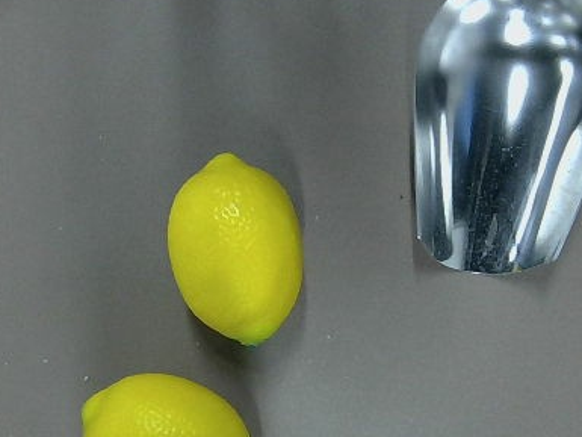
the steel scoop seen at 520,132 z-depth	34 centimetres.
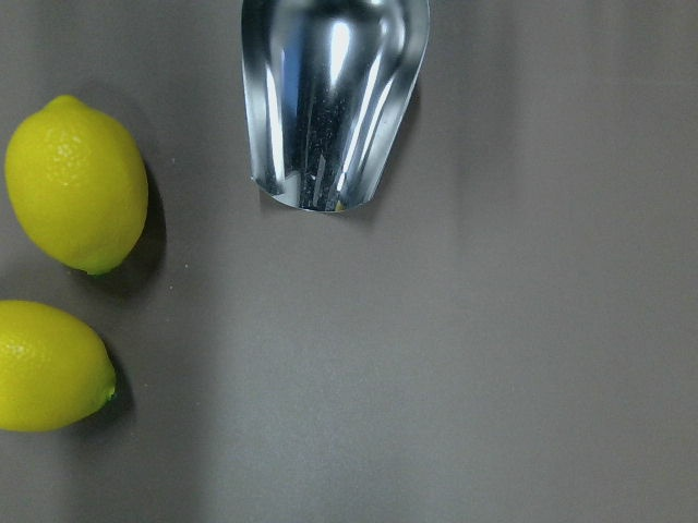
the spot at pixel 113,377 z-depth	29 centimetres.
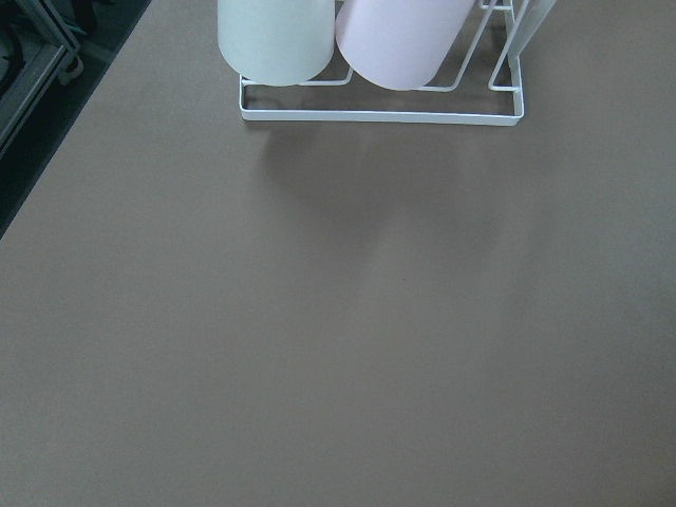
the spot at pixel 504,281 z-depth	38 centimetres.
